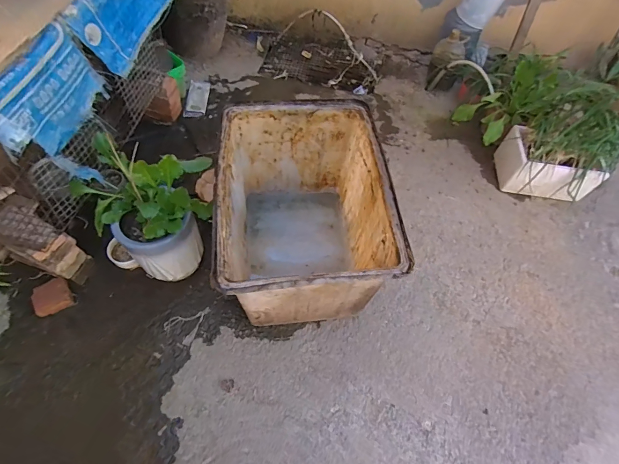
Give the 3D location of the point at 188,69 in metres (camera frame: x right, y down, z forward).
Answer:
(-0.706, -0.953, 2.019)

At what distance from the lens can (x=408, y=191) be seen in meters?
1.65

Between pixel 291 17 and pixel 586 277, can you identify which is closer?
pixel 586 277

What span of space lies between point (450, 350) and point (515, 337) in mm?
264

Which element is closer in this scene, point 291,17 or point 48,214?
point 48,214

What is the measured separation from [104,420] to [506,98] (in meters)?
2.09

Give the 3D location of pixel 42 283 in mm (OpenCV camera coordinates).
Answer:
(-999, 192, 1292)

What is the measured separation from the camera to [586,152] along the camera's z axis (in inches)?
55.65

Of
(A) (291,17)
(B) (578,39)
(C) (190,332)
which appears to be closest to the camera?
(C) (190,332)

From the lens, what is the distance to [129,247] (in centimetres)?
115.7

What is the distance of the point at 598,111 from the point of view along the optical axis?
1.36 metres

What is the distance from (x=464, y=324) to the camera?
1.33m

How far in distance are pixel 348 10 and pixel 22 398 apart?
7.756 ft

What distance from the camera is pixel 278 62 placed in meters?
2.15

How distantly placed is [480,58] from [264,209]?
1437 millimetres

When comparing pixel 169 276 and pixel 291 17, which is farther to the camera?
pixel 291 17

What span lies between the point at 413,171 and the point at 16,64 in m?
1.52

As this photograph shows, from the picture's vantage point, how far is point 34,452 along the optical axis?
103.6 centimetres

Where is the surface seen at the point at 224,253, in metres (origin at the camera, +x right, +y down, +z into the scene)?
(-0.228, 0.058, 0.932)

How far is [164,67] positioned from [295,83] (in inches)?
29.92

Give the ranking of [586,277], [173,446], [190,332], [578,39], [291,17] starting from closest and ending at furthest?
[173,446], [190,332], [586,277], [578,39], [291,17]

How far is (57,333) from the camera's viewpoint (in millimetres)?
1212

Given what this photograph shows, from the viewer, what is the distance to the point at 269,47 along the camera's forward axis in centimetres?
219.8
